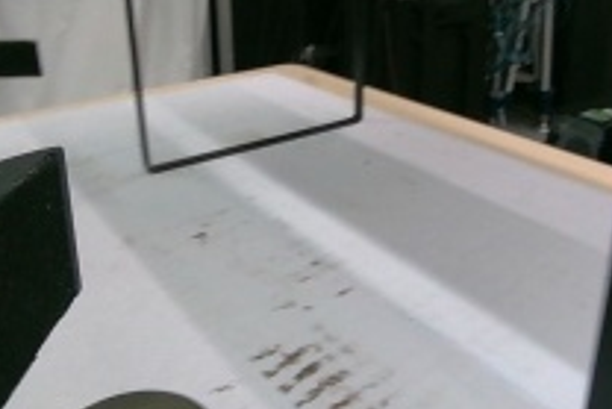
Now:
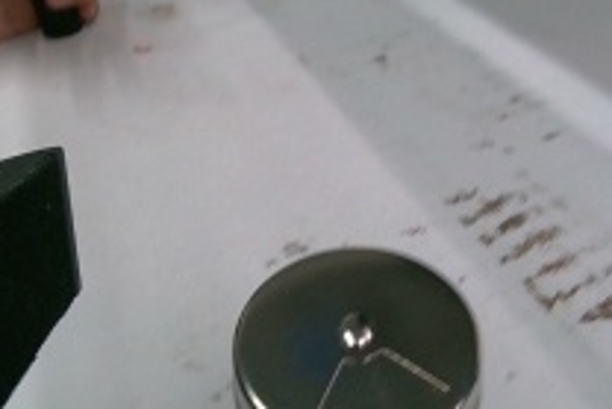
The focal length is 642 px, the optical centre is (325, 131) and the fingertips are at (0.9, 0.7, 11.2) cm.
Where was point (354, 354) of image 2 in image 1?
out of view
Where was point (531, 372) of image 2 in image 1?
out of view
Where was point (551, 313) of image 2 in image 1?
out of view
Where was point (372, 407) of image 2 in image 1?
out of view
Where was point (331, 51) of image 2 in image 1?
[155, 231]
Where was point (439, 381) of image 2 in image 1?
out of view
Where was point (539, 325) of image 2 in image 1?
out of view
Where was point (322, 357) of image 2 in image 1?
out of view
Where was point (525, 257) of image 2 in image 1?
[317, 400]
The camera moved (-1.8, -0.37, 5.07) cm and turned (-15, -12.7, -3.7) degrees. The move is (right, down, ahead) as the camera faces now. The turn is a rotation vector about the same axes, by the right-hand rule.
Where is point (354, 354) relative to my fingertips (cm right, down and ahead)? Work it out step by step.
In image 1: out of view, so can't triangulate
Estimated depth ≈ 10.0 cm
Right of the camera = (x − centre x) × depth / focal length = (354 − 325) × 10.0 / 642 = 0.5 cm
Down from the camera = (y − centre y) × depth / focal length = (354 − 131) × 10.0 / 642 = 3.5 cm
Offset = (right, down, depth) − fingertips = (0.5, 3.5, 10.0) − (0.9, 0.7, 11.2) = (-0.4, 2.8, -1.2) cm
Would closing now pinch that exact spot? no
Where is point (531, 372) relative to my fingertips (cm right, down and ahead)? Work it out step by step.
In image 1: out of view, so can't triangulate
Estimated depth ≈ 18.4 cm
Right of the camera = (x − centre x) × depth / focal length = (531 − 325) × 18.4 / 642 = 5.9 cm
Down from the camera = (y − centre y) × depth / focal length = (372 − 131) × 18.4 / 642 = 6.9 cm
Offset = (right, down, depth) − fingertips = (5.9, 6.9, 18.4) − (0.9, 0.7, 11.2) = (5.0, 6.2, 7.2) cm
Would closing now pinch that exact spot? no
